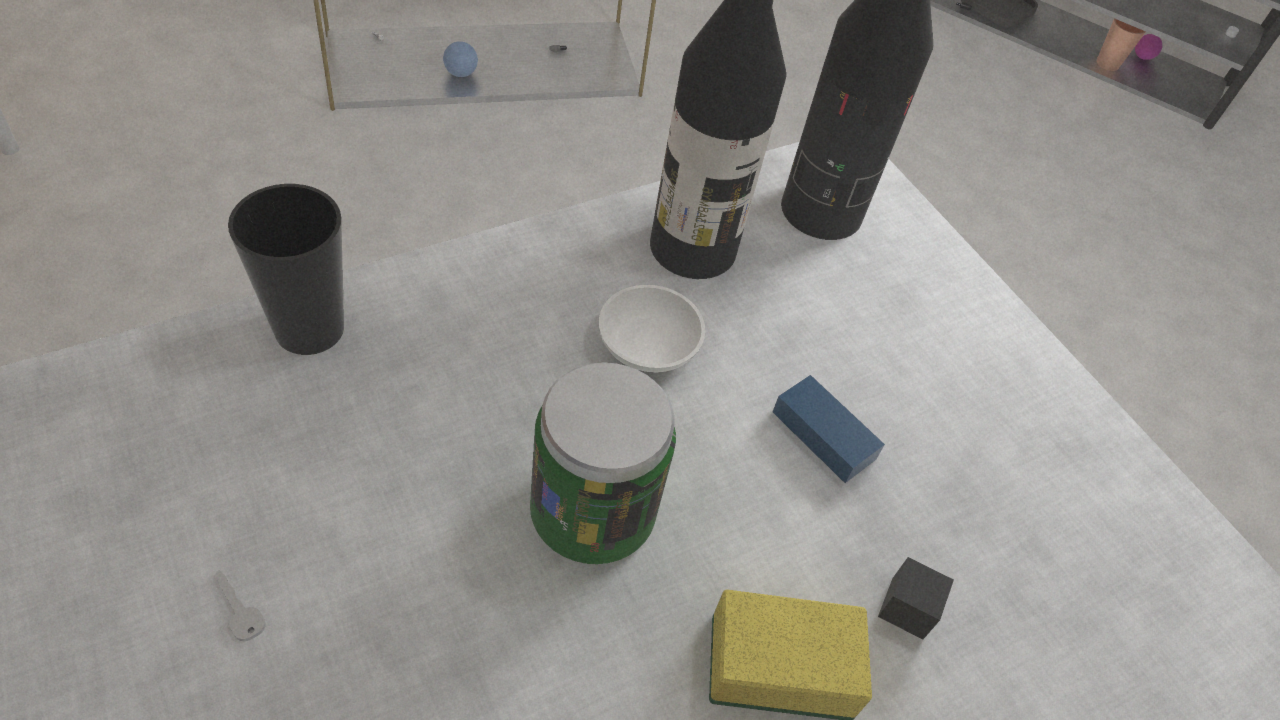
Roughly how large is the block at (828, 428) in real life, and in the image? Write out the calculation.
True size ~ 8.1 cm
Opposite edges: (788, 390), (867, 465)
Size in the image = sqrt((867 - 788)**2 + (465 - 390)**2) = 109 px
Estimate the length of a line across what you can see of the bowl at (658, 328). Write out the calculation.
True size ~ 8.2 cm
Opposite edges: (599, 328), (704, 328)
Size in the image = 704 - 599 = 105 px
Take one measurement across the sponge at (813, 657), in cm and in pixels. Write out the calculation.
True size ~ 9.6 cm
Opposite edges: (711, 645), (869, 665)
Size in the image = sqrt((869 - 711)**2 + (665 - 645)**2) = 159 px
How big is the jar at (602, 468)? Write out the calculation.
True size ~ 13.5 cm
Opposite edges: (597, 563), (609, 363)
Size in the image = sqrt((609 - 597)**2 + (563 - 363)**2) = 200 px
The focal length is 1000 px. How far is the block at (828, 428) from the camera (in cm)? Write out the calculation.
Distance from the camera = focal length * true size / size in the image = 1000 * 8.1 / 109 = 74.3 cm
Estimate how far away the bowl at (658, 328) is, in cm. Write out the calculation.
Distance from the camera = focal length * true size / size in the image = 1000 * 8.2 / 105 = 78.1 cm
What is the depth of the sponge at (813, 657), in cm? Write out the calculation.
Distance from the camera = focal length * true size / size in the image = 1000 * 9.6 / 159 = 60.4 cm
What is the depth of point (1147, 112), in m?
2.201
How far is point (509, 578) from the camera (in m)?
0.659
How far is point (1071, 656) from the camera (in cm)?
67.3
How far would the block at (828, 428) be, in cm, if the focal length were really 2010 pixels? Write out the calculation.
Distance from the camera = focal length * true size / size in the image = 2010 * 8.1 / 109 = 149.4 cm
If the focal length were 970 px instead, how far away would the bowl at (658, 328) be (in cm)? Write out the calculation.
Distance from the camera = focal length * true size / size in the image = 970 * 8.2 / 105 = 75.8 cm
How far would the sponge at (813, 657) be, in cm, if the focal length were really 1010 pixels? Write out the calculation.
Distance from the camera = focal length * true size / size in the image = 1010 * 9.6 / 159 = 61.0 cm
